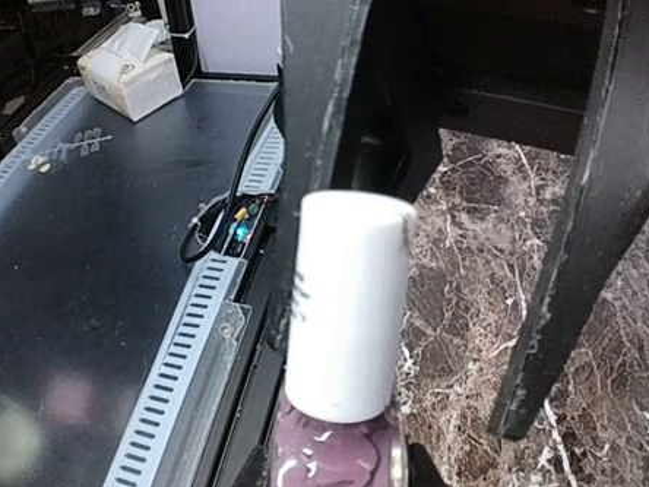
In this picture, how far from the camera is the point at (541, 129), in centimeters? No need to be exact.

Around 12 cm.

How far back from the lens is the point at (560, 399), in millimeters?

Around 376 mm.

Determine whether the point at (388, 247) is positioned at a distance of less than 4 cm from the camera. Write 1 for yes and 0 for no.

0

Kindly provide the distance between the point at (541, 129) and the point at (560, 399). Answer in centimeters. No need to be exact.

Around 34 cm.

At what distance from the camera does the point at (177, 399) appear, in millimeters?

Around 386 mm.

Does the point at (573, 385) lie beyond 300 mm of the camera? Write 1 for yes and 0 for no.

1

